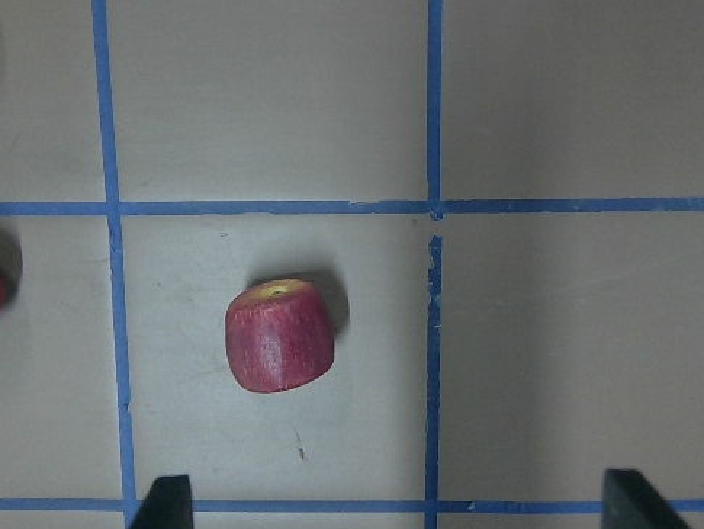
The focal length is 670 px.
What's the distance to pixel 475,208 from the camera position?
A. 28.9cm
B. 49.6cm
B
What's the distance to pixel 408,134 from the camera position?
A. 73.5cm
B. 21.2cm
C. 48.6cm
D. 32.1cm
C
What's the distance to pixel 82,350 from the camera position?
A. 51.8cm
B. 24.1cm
A
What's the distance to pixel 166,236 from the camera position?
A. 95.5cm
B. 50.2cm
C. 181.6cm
B
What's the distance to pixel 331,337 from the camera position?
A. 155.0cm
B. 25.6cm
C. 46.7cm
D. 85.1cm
C
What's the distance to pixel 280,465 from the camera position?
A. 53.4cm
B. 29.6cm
A
